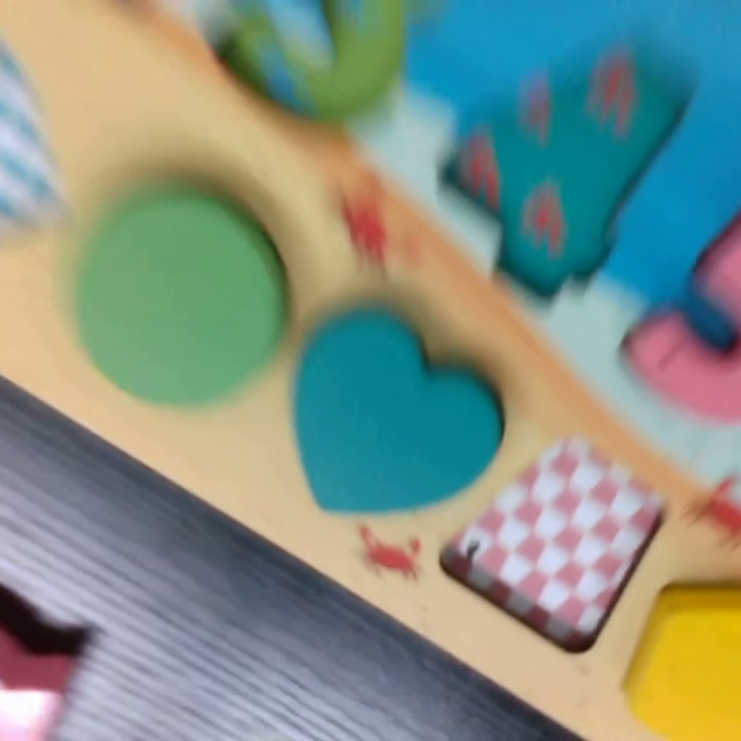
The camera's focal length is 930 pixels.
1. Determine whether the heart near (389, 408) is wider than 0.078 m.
No.
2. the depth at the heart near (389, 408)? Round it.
Roughly 16 cm.
